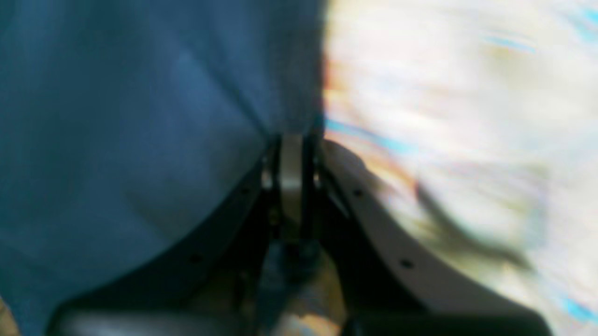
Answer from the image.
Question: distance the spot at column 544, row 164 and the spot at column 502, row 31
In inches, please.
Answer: ~2.0 in

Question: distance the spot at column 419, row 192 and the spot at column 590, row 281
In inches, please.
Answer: ~2.7 in

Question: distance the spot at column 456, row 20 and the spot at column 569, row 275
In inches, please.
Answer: ~4.2 in

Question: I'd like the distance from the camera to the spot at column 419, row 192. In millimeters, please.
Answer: ~110 mm

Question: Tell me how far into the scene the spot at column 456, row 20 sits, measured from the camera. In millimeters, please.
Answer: ~99 mm

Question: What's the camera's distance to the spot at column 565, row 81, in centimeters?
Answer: ~9.0 cm

